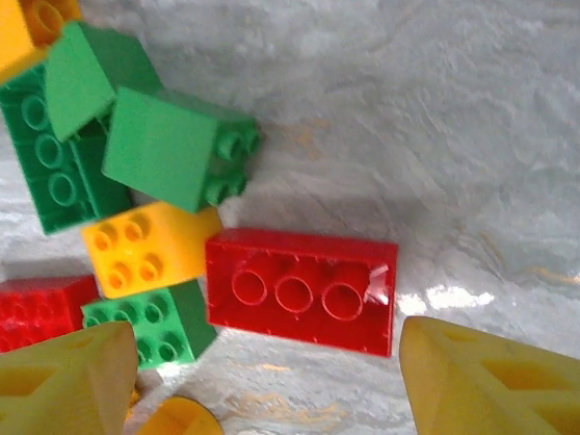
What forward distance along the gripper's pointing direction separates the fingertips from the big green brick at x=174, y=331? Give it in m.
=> 0.049 metres.
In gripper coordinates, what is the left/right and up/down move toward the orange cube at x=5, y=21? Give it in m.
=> It's 0.094 metres left and 0.064 metres up in the gripper's frame.
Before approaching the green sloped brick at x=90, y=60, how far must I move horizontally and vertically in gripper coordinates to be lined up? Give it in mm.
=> Go 58 millimetres left and 52 millimetres up.
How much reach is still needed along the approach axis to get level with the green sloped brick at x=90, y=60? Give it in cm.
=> Still 7.0 centimetres.
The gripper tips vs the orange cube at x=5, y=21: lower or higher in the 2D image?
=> The gripper tips are lower in the 2D image.
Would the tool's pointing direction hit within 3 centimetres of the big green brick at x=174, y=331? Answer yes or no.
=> No
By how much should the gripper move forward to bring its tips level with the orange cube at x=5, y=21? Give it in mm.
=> Approximately 87 millimetres.
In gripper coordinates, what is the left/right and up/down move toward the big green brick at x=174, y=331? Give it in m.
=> You'd move 0.036 metres left and 0.047 metres down.
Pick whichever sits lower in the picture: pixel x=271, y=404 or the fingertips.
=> Pixel x=271, y=404 is lower in the picture.
